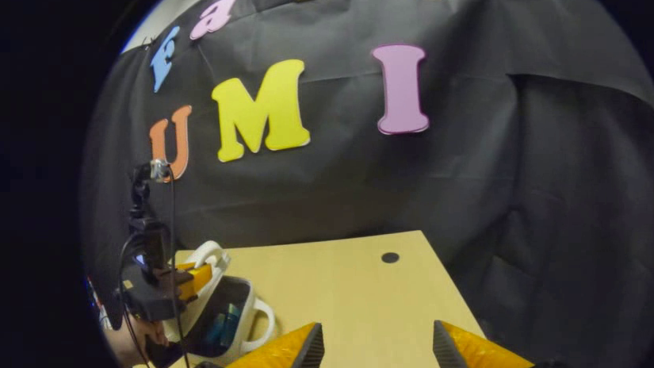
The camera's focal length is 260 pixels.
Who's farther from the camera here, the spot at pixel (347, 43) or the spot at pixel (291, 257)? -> The spot at pixel (291, 257).
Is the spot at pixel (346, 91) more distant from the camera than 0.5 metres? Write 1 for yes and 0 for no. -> 1
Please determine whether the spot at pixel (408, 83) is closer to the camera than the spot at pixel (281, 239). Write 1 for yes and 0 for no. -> 1
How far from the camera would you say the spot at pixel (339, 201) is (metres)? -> 0.874 metres.
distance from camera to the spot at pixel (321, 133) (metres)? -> 0.817 metres.
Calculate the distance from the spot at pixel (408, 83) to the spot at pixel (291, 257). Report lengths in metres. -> 0.745 metres.
